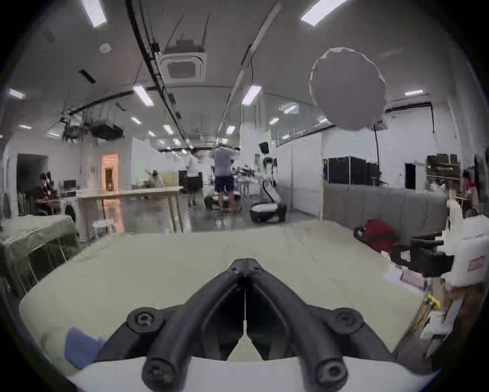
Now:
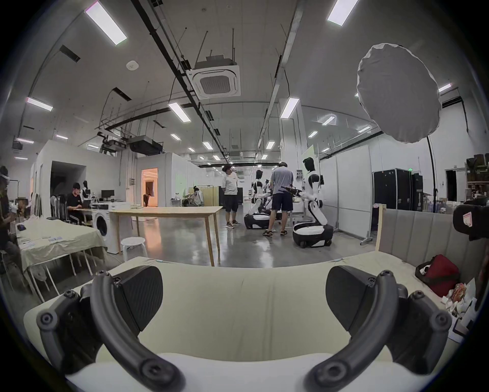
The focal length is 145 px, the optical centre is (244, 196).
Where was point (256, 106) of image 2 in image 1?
[218, 90]
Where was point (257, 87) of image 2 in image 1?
[222, 73]
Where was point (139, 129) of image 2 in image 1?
[101, 112]
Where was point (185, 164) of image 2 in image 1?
[145, 149]
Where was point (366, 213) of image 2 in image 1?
[318, 194]
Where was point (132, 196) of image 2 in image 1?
[93, 185]
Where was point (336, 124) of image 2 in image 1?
[297, 113]
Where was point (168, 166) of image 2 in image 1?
[128, 151]
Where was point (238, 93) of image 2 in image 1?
[202, 79]
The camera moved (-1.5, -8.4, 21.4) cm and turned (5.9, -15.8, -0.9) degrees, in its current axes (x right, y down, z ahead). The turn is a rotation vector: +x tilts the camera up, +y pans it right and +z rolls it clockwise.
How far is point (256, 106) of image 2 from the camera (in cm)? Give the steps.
Match in image 1: (218, 90)
Lens distortion: too large to triangulate
Estimated depth ~ 600.5 cm
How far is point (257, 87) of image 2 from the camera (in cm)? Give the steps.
Match in image 1: (222, 73)
Lens distortion: too large to triangulate
Estimated depth ~ 474.1 cm
